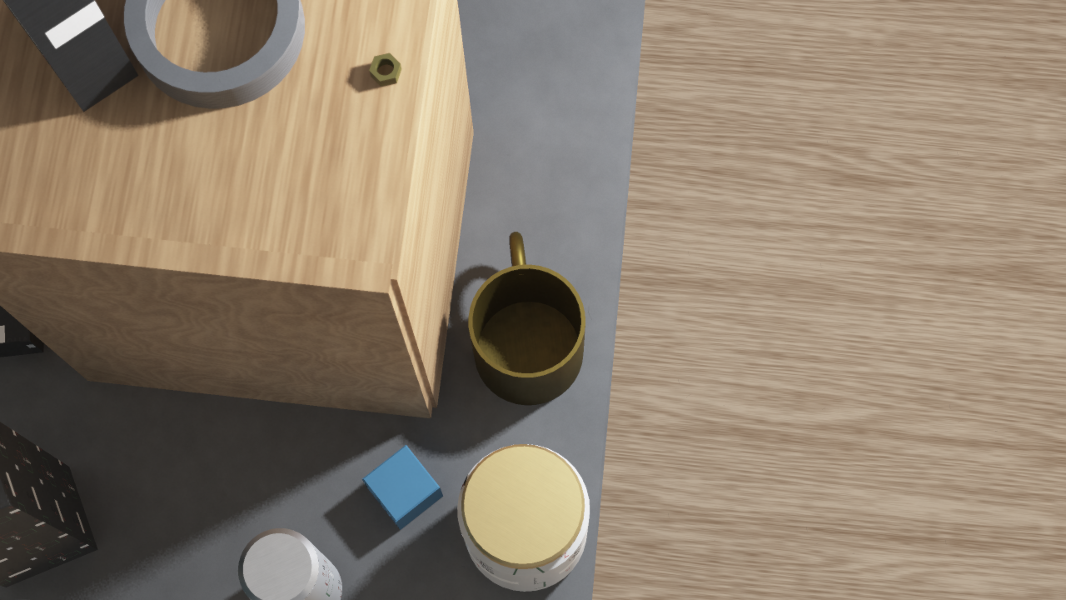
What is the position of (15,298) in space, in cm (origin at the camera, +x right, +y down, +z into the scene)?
(-32.3, -0.1, 104.1)

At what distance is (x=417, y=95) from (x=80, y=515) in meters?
0.46

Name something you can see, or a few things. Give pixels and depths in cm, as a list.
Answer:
- jar (524, 517): 110.8 cm
- mug (527, 331): 126.4 cm

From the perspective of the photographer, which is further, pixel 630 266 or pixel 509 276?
pixel 630 266

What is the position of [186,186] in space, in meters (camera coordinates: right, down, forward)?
(-0.197, -0.065, 0.949)

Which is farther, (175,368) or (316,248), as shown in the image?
(175,368)

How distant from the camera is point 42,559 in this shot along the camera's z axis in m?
1.19

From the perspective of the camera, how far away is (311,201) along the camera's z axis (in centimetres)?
94.6

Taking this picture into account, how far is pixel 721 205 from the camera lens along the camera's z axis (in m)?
2.10

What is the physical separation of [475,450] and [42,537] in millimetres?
315

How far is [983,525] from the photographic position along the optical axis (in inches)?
78.26

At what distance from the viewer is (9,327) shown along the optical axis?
123.7cm

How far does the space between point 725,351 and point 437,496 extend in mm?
892

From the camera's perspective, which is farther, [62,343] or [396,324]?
[62,343]

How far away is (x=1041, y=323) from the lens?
80.94 inches

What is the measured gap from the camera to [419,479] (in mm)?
1197

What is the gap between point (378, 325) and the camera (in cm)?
100.1

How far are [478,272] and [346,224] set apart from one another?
346mm
